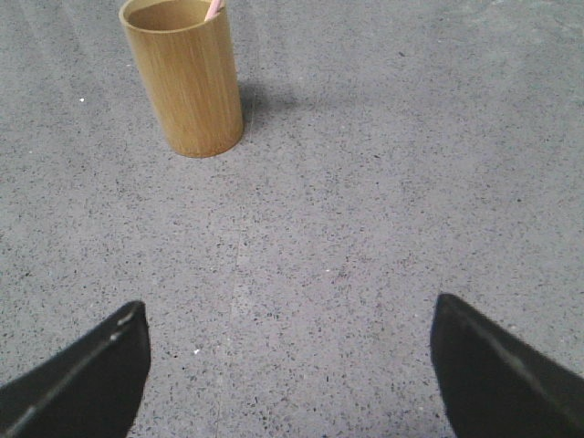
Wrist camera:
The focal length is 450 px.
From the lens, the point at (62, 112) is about 49 centimetres away.
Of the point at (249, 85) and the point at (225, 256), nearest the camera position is the point at (225, 256).
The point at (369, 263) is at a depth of 35 centimetres.
